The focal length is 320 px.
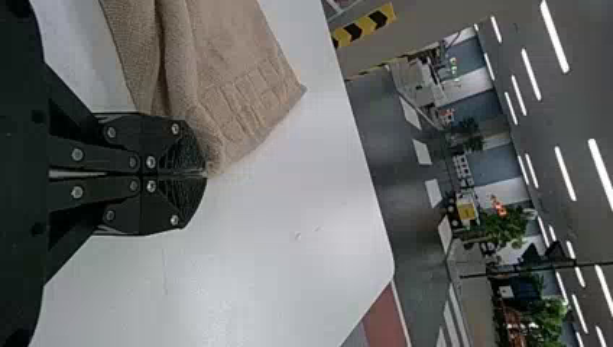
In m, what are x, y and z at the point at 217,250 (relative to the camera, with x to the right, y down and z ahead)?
(-0.081, 0.068, 0.272)

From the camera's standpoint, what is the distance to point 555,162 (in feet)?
24.727

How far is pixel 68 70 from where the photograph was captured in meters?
0.224

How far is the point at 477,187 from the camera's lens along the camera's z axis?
13.956m

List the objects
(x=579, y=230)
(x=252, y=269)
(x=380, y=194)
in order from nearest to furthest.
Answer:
1. (x=252, y=269)
2. (x=380, y=194)
3. (x=579, y=230)

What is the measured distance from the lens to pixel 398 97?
6518mm

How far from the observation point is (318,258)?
1.296ft

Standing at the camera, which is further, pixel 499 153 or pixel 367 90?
pixel 499 153

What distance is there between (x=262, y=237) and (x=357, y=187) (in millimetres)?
280

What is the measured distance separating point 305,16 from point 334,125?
0.719 feet

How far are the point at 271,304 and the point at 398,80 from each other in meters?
7.119

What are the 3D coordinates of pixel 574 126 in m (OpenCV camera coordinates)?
(4.713, -0.817, 5.562)

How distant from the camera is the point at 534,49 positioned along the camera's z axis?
21.532 feet

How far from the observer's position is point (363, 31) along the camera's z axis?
2.218 m

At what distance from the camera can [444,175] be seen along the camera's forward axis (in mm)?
9642

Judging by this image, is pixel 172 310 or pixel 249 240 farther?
pixel 249 240

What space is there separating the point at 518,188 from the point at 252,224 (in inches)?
620.24

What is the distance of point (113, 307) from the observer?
0.195 meters

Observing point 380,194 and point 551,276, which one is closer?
point 380,194

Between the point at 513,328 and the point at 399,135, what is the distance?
8894mm

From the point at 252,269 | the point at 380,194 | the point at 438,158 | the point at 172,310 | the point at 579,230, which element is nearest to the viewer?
the point at 172,310

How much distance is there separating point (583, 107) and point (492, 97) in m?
8.876

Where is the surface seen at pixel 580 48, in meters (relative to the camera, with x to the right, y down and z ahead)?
(3.819, -1.757, 4.419)
